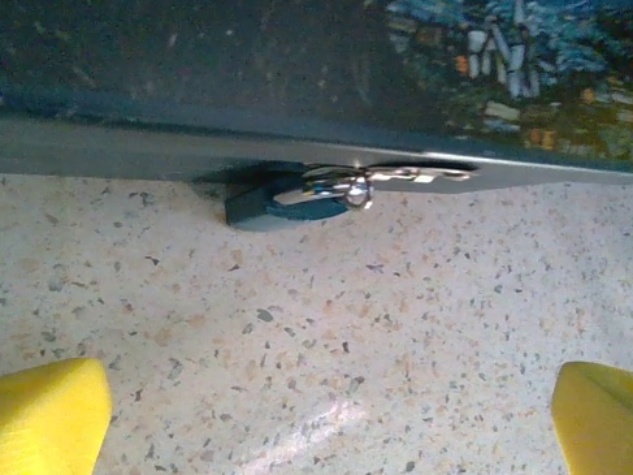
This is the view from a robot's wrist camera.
Between the claim that the silver hasp seen at x=394, y=173 is further left than the tiny bluish-grey padlock seen at x=286, y=202 and the claim that the tiny bluish-grey padlock seen at x=286, y=202 is further left than the silver hasp seen at x=394, y=173, which is correct, the first claim or the second claim?
Answer:
the second claim
A mislabeled point sits on the tiny bluish-grey padlock seen at x=286, y=202 although it was supposed to mark the silver hasp seen at x=394, y=173. Is the mistake an offset to the left or right?
Answer:
left
